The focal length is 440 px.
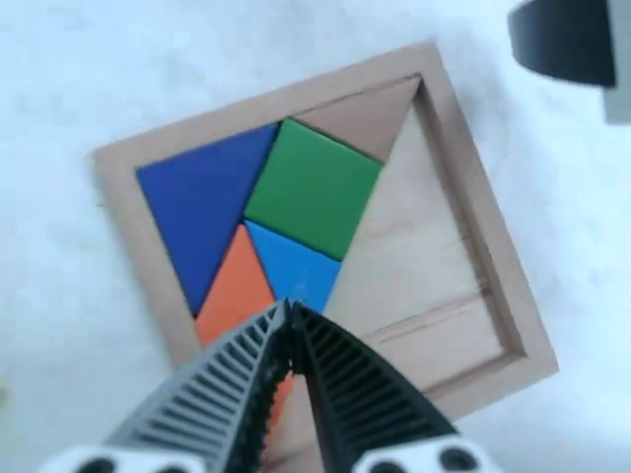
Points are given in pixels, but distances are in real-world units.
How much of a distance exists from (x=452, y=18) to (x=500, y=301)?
0.107 metres

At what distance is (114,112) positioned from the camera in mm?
152

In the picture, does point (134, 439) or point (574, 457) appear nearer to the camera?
point (134, 439)

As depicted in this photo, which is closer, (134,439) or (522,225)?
(134,439)

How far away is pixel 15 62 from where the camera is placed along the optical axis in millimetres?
150

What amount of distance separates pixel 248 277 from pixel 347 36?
95 mm

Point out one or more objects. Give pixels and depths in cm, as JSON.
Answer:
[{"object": "orange triangle", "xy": [235, 297], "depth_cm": 14.3}, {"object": "dark blue triangle", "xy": [202, 192], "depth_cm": 14.4}, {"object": "brownish triangle", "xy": [369, 113], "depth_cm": 15.4}, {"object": "light blue triangle", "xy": [294, 272], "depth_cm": 14.6}, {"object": "green square", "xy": [314, 186], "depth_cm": 14.9}]

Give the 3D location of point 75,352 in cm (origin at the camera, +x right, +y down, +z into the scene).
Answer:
(-7.7, 3.6, 14.2)

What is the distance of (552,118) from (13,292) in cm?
19.9

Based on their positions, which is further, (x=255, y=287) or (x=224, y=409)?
(x=255, y=287)

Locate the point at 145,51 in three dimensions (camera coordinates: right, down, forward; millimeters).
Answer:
(-59, -66, 155)

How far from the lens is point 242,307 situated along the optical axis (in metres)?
0.143

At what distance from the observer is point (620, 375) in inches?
6.45

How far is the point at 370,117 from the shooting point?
6.04 inches

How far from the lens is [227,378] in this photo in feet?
0.311

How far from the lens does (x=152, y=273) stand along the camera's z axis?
0.466ft

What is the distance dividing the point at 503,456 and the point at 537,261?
0.230 ft

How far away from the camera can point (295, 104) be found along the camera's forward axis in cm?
15.1
